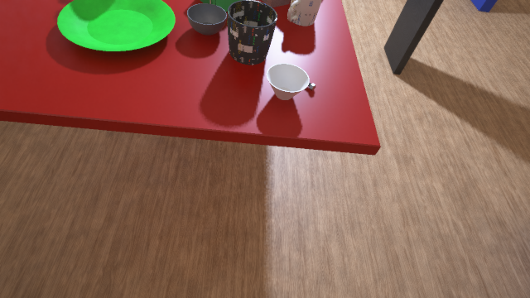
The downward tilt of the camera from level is 52°.
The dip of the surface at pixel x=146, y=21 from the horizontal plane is 1°.
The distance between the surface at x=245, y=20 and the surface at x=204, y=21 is 11.7 centimetres.
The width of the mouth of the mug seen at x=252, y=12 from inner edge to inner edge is 9.4 centimetres.
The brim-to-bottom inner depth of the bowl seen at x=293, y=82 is 4.1 centimetres.
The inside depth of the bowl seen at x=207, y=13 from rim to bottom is 3.7 centimetres.
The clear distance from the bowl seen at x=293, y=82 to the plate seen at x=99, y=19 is 23.3 centimetres.
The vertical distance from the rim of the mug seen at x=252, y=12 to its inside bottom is 9.2 centimetres.
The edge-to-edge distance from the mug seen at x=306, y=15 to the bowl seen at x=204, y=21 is 14.4 centimetres.
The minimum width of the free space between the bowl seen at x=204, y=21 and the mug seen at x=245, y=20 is 3.1 centimetres.
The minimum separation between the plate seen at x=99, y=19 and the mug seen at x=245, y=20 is 12.1 centimetres.
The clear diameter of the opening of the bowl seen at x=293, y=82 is 7.9 centimetres.
